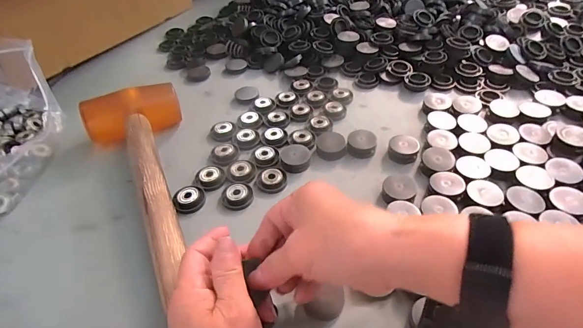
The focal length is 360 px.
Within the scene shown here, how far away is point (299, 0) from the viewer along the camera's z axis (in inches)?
24.36

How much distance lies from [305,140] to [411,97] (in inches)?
6.63

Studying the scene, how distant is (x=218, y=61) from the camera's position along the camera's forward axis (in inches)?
22.05

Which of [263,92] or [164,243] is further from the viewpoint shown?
[263,92]

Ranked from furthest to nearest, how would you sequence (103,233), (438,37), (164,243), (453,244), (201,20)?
(201,20) → (438,37) → (103,233) → (164,243) → (453,244)

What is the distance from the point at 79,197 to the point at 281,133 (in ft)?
0.75

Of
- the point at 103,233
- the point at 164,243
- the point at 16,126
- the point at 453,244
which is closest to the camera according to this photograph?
the point at 453,244

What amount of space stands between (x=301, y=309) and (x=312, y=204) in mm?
108

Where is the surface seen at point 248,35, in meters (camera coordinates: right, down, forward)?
(-0.069, -0.206, 0.570)

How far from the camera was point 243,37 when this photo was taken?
0.57 m

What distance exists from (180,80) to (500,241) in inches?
18.59

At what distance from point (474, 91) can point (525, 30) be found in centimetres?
15.8

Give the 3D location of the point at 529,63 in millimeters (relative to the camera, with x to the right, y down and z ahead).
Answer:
(329, -139, 492)

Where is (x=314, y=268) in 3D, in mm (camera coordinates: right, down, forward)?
(14, 62, 211)

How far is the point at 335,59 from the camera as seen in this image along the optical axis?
1.747 ft

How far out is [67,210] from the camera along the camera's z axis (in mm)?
365

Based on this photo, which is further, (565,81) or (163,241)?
(565,81)

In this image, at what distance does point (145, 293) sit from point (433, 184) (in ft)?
0.93

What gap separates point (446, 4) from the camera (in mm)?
577

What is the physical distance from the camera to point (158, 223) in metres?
0.31

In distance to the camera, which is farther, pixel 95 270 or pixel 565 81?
pixel 565 81

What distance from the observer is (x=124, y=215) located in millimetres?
356

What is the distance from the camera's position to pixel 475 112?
430 mm
